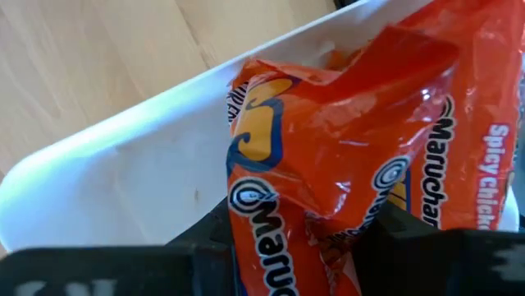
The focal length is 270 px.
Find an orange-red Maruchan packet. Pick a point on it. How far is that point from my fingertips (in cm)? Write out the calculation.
Where the fingertips would meet: at (289, 194), depth ≈ 10.9 cm
Orange-red Maruchan packet: at (332, 127), depth ≈ 5.9 cm
Ahead = object depth - fingertip depth = 5.9 - 10.9 = -5.0 cm
Right of the fingertips ≈ 0.5 cm
Down from the fingertips ≈ -2.3 cm
Straight-line distance = sqrt(ahead^2 + right^2 + down^2) = sqrt((-5.0)^2 + 0.5^2 + (-2.3)^2) = 5.5 cm
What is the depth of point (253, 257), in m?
0.06
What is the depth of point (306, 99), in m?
0.06
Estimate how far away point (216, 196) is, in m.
0.18
